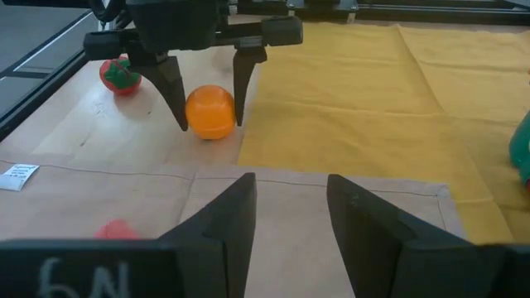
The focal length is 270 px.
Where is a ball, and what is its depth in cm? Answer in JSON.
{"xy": [210, 115], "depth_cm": 25.4}
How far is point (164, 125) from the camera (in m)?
0.298
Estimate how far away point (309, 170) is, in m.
0.254
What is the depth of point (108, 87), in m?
0.319
